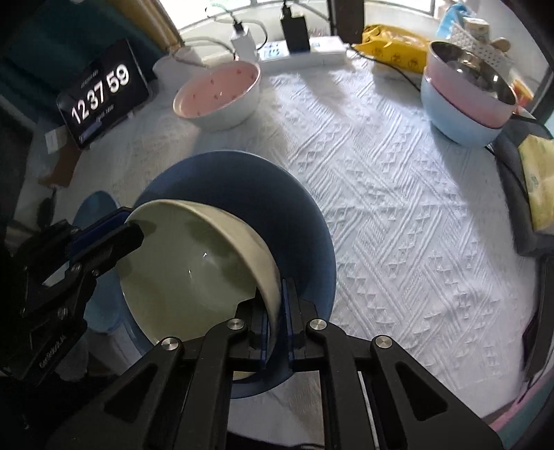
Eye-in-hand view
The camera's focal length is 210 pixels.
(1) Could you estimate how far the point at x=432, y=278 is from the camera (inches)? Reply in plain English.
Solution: The point at x=432, y=278 lies at roughly 6.0in from the camera.
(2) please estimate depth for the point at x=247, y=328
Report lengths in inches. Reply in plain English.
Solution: The range from the camera to the point at x=247, y=328 is 3.0in.
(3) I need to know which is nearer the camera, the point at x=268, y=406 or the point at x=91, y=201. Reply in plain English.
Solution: When the point at x=268, y=406 and the point at x=91, y=201 are compared by distance to the camera, the closer is the point at x=268, y=406.
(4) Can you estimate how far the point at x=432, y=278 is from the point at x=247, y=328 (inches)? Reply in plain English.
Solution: As the crow flies, the point at x=247, y=328 to the point at x=432, y=278 is 6.9in.
